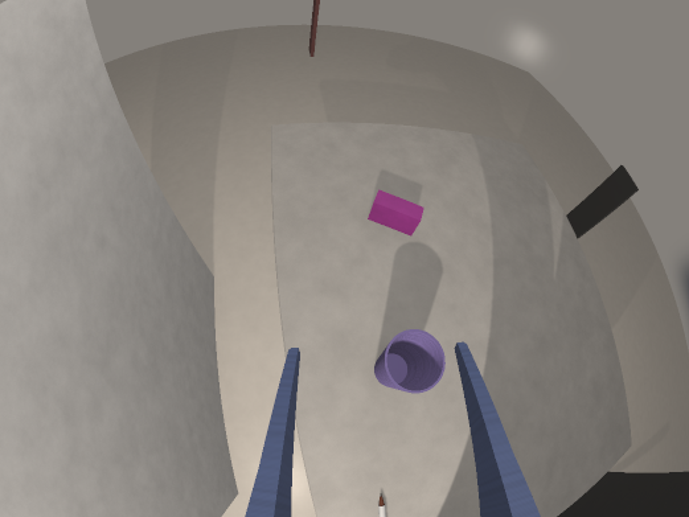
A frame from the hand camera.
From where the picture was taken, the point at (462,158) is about 65.6 centimetres away.
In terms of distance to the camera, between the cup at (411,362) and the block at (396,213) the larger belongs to the block.
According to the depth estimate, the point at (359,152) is 60.2 centimetres from the camera.
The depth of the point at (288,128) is 61.6 centimetres.
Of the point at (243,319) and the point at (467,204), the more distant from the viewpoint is the point at (243,319).
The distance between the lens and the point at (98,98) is 35.1 centimetres.
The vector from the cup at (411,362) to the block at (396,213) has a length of 24.7 centimetres.
